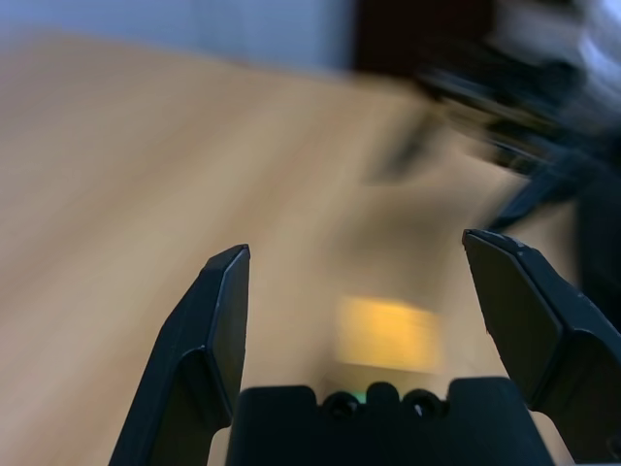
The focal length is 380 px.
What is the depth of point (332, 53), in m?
1.141
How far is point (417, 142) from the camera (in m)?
0.539
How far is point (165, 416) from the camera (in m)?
0.066
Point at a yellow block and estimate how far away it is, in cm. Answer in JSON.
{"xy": [382, 334], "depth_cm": 33.8}
